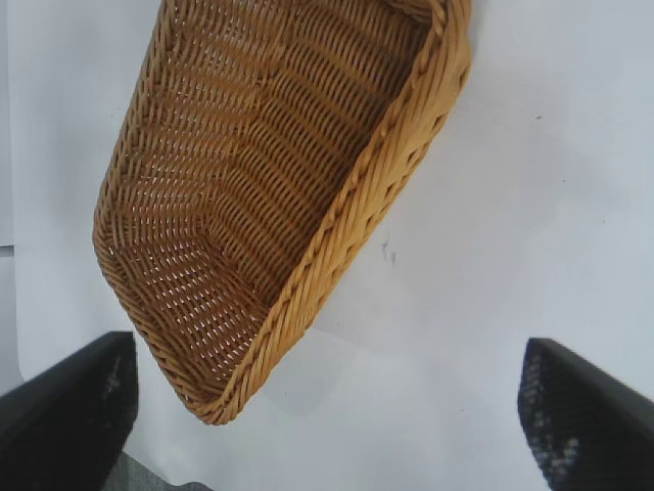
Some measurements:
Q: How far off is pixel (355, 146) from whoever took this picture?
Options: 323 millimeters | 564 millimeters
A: 323 millimeters
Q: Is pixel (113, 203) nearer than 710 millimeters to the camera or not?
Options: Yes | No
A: Yes
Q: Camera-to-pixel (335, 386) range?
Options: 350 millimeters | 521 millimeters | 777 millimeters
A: 350 millimeters
